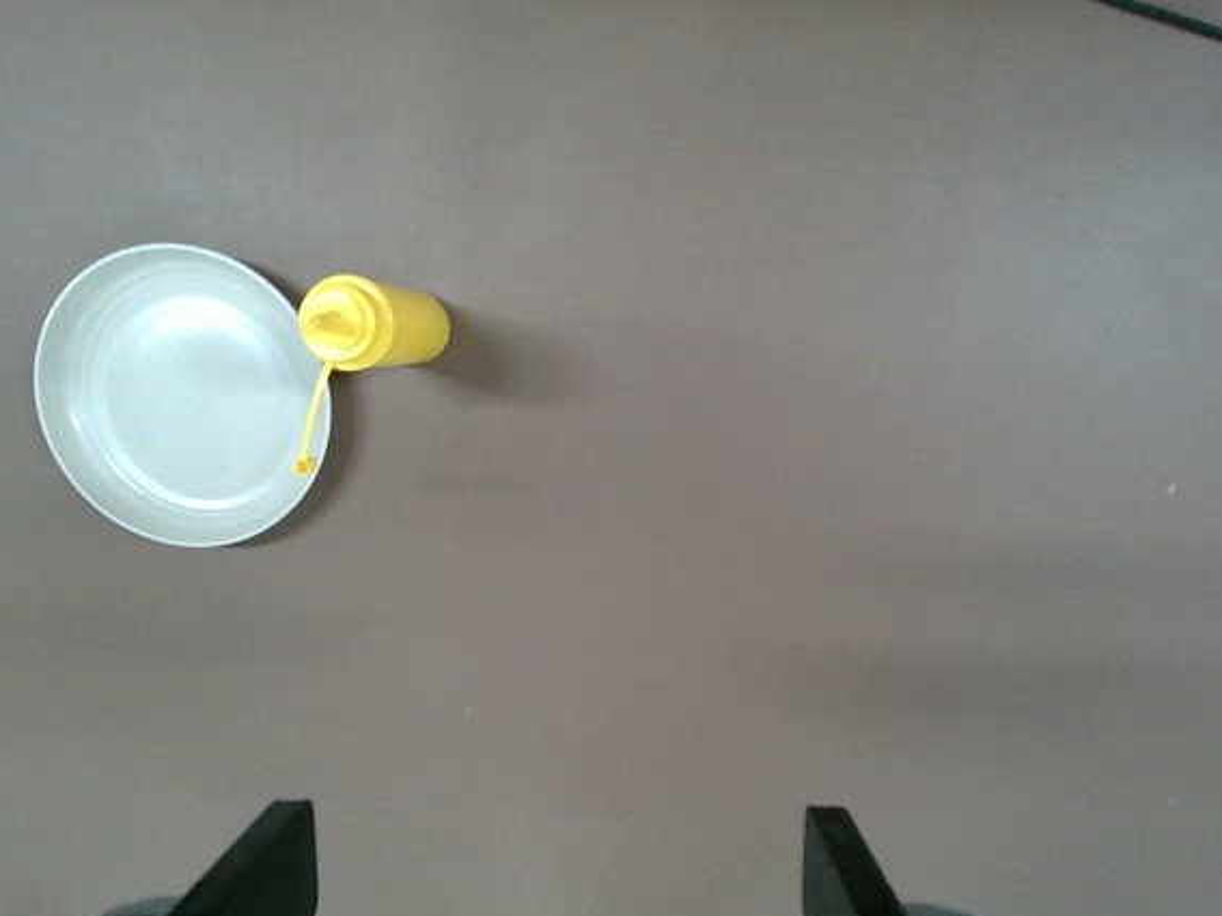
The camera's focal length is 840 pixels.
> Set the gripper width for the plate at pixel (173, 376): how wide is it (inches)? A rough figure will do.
Roughly 7 inches.
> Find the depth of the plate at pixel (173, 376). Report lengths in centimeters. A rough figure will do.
That's 56 centimeters.
